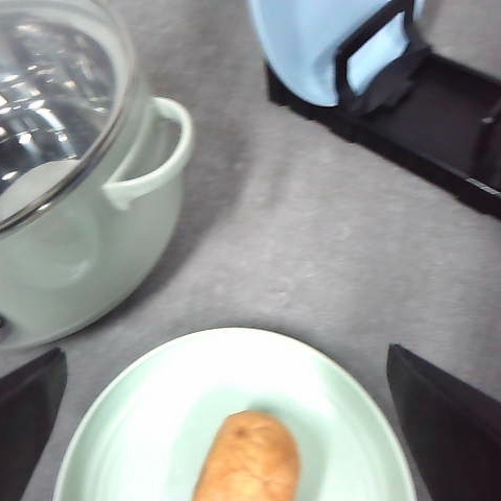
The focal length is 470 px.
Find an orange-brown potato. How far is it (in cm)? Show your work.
Pixel: (252, 464)
Edges: (208, 455), (297, 455)
Size in pixels = 297 - 208 = 89 px
Actual size ≈ 4.8 cm
Distance = focal length · actual size / size in pixels = 470 · 4.8 / 89 = 25.3 cm
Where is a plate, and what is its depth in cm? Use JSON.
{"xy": [140, 443], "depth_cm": 30.3}
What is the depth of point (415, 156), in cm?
37.0
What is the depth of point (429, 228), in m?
0.359
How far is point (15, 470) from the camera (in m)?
0.094
